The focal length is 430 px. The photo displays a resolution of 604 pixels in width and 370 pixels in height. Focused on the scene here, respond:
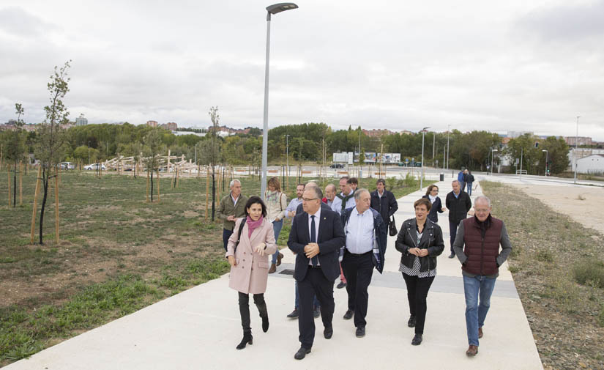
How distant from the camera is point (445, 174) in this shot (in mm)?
70375

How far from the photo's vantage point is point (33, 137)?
14.8m

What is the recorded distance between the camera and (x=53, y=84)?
999 cm

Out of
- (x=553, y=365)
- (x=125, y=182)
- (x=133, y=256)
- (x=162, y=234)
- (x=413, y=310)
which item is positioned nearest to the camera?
(x=553, y=365)

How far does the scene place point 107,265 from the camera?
26.5 ft

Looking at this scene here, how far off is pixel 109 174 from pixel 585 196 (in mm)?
42841

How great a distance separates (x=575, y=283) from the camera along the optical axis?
771cm

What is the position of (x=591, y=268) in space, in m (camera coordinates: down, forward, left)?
(1.56, 8.01, -5.39)

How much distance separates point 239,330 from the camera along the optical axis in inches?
199

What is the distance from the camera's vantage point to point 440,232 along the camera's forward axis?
471 centimetres

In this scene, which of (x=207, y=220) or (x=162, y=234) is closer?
(x=162, y=234)

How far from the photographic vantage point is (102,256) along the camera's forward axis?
8.79 metres

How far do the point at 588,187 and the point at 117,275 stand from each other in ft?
171

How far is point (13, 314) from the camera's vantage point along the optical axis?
534 cm

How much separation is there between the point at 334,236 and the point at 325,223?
18 cm

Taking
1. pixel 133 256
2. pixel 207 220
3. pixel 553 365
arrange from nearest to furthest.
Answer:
pixel 553 365 → pixel 133 256 → pixel 207 220

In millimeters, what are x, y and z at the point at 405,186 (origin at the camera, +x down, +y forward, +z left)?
(128, 37688, -9120)

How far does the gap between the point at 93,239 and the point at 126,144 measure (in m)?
63.3

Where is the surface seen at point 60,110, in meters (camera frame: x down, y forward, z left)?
(-1.77, 10.16, 5.72)

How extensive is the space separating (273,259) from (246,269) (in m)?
3.32

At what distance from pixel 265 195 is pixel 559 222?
1402 centimetres

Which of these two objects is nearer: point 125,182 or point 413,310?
point 413,310

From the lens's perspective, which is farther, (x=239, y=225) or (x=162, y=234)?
(x=162, y=234)
